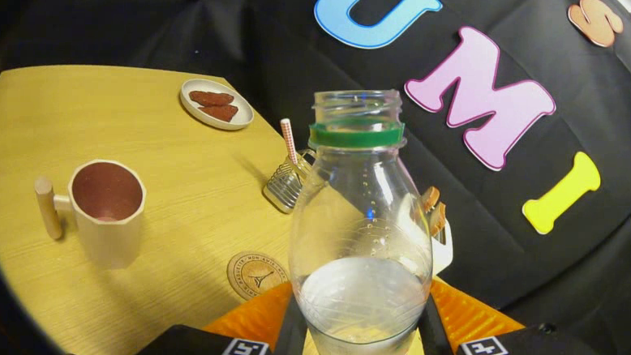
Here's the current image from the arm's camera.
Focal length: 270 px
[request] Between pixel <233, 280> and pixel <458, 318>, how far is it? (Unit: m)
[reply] Approx. 0.284m.
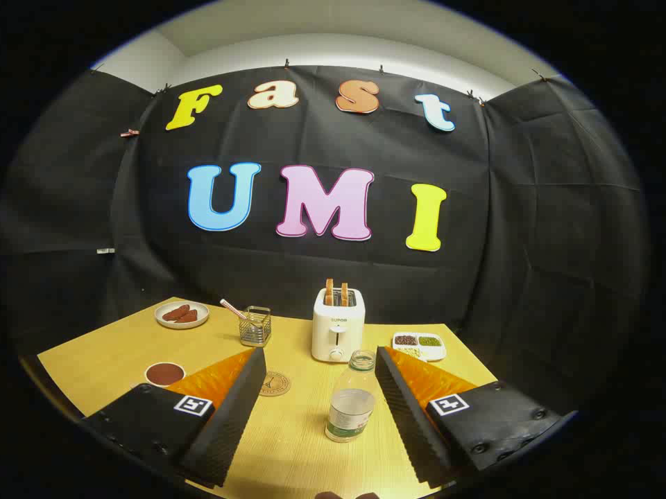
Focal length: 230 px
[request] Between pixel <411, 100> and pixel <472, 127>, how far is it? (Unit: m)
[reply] Approx. 0.352m.
